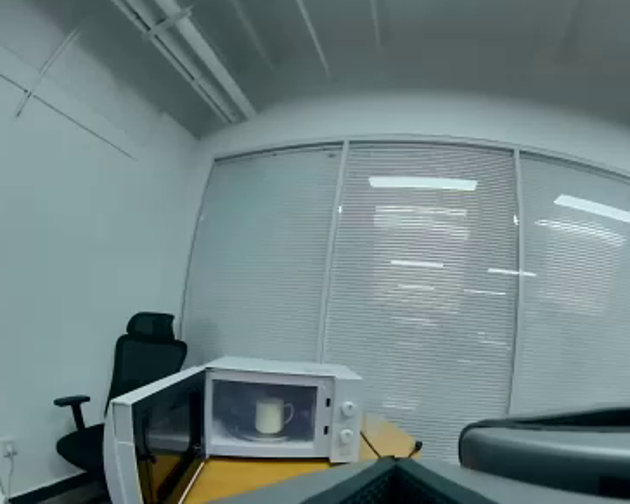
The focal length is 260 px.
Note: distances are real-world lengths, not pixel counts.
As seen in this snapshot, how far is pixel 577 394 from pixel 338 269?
1.64 meters

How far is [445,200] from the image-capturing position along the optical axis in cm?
149.5

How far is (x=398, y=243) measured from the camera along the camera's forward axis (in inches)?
59.56

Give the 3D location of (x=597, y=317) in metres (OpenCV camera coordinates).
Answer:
(1.624, 0.279, 0.921)

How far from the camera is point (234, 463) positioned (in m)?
0.56

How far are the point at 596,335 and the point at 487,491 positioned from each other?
179.4 cm

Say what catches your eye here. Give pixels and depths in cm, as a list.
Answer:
- microwave (265, 409): 70.3 cm

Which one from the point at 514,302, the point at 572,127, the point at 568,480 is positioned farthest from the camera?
the point at 572,127

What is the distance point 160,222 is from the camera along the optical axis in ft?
6.88

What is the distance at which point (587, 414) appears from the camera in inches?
2.11

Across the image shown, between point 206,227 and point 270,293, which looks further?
point 206,227

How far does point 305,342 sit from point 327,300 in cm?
28.8

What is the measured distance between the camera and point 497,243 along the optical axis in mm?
1296

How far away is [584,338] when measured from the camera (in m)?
0.92

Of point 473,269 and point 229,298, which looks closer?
point 473,269

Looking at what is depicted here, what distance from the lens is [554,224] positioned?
1201 millimetres

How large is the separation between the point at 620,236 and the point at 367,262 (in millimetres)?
1723

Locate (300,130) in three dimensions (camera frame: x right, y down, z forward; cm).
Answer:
(-13.7, -91.9, 205.3)
